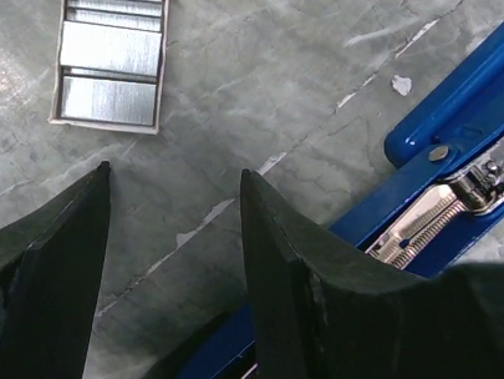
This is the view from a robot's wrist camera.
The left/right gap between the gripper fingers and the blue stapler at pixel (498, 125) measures 8.7 centimetres right.
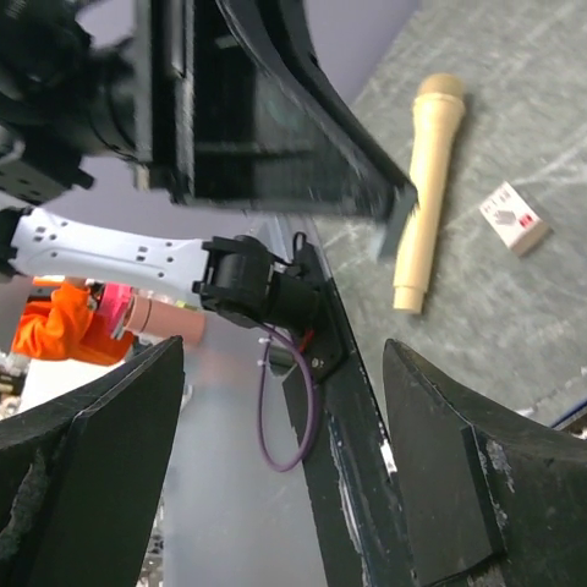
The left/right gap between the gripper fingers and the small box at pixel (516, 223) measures 16.8 centimetres right.
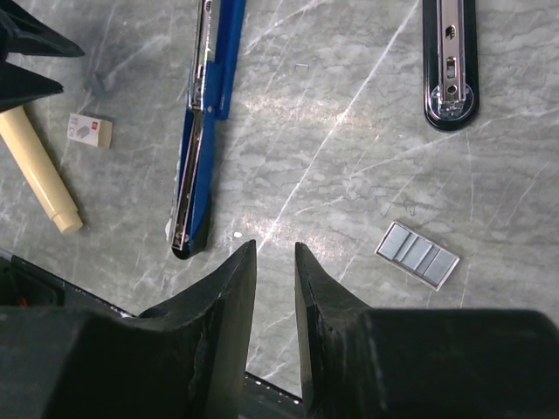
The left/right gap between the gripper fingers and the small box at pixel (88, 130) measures 21.8 centimetres left.
